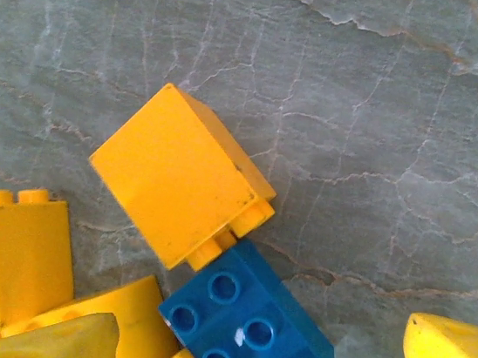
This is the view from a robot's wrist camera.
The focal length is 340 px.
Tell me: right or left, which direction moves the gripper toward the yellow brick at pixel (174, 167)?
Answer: left
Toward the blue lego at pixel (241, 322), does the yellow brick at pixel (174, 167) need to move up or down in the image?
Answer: down
